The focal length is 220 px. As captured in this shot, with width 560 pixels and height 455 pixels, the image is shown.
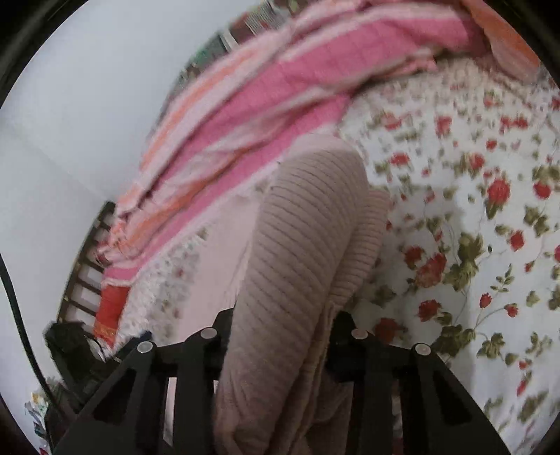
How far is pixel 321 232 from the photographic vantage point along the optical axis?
7.4cm

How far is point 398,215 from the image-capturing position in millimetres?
149

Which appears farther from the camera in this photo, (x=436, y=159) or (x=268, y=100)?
(x=268, y=100)

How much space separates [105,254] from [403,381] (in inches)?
44.87

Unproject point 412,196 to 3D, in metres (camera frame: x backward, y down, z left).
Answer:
(-0.148, -0.033, -0.101)

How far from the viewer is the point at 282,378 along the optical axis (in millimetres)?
59

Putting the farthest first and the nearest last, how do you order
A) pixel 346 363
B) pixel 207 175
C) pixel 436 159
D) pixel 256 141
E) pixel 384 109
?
pixel 207 175 → pixel 256 141 → pixel 384 109 → pixel 436 159 → pixel 346 363

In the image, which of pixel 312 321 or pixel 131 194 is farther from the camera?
pixel 131 194

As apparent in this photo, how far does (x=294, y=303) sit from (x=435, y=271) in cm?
9.7

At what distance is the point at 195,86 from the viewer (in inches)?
13.67

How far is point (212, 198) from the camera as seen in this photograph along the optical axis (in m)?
0.444

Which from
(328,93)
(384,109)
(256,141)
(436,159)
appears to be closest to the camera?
(436,159)

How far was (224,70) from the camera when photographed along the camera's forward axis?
0.304 m

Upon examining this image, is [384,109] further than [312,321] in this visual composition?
Yes

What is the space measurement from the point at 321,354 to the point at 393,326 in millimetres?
62

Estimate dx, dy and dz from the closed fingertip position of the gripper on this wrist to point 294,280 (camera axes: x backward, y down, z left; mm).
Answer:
(61, -23, -2)

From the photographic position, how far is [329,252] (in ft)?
0.247

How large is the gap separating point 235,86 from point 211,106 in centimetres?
5.8

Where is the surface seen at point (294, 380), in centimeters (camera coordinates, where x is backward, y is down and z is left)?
(-6.6, 5.1, -0.4)

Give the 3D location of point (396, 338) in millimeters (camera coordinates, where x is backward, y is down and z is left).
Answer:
(-103, 58, -64)

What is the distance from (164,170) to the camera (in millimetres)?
444

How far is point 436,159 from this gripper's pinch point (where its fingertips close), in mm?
168

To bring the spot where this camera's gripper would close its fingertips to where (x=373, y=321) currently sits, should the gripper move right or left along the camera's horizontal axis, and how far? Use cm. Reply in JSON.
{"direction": "right", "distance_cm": 5.4}

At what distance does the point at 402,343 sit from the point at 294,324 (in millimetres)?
79

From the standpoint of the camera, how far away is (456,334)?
3.12 inches

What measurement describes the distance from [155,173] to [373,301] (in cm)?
52.0

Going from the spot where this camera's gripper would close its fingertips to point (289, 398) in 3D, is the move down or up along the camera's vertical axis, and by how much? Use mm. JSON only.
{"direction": "down", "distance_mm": 22}
